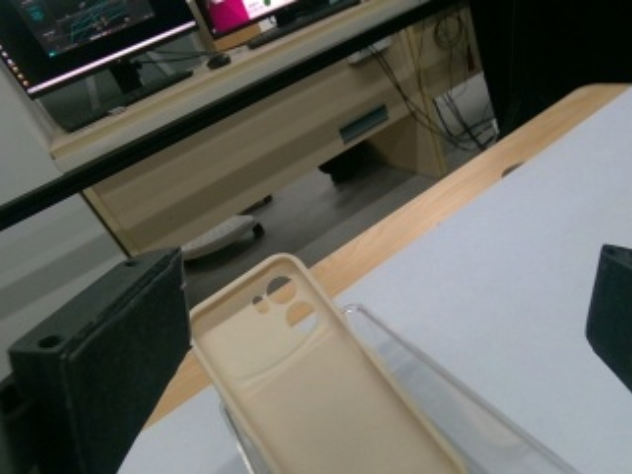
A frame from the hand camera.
Between pixel <611, 224> and the case at pixel <316, 394>, the nearer to the camera turns out to be the case at pixel <316, 394>.
The Euclidean distance from the case at pixel <316, 394> to pixel <281, 178> measures 1.306 m.
The segment joining pixel <528, 160> and pixel <194, 382> has a length of 0.417 m.
Looking through the camera, pixel <435, 370> is about 0.292 m away.
In this image, the depth of pixel <281, 178> is roughly 1.508 m.
The real-world distance between pixel <611, 224> and pixel <214, 164> is approximately 1.197 m.
Pixel <609, 119> is farther from the camera than pixel <194, 382> by 0.064 m.
The depth at pixel <528, 160> is 0.464 m.
